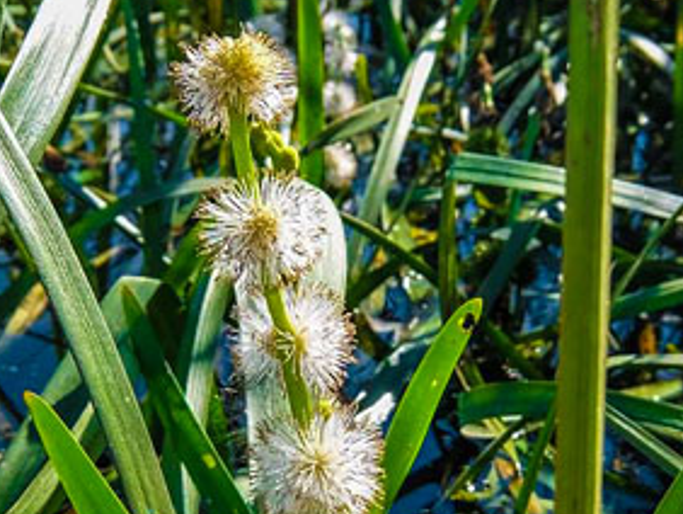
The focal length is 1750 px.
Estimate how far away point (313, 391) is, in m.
0.246
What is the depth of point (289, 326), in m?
0.240
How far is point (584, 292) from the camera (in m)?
0.170
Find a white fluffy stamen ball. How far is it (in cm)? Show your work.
Position in the image: (318, 471)
Endpoints: (257, 498), (379, 444)
Size in pixels = sqrt((379 - 257)^2 + (498 - 444)^2) = 133 px
True size ≈ 1.8 cm
Depth = focal length * true size / size in pixels = 1750 * 1.8 / 133 = 23.7 cm
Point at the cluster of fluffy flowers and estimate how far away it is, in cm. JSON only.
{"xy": [299, 430], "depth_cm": 24.3}
